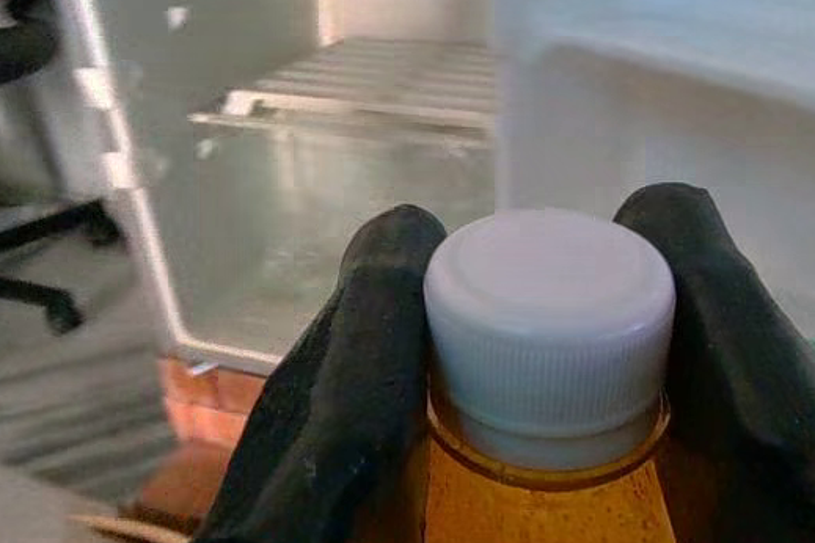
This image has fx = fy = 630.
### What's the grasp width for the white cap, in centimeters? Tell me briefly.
Around 2.6 cm, I'd say.

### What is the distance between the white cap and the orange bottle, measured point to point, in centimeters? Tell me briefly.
The distance is about 2.6 cm.

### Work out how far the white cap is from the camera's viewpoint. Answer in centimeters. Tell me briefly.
Roughly 6.4 cm.

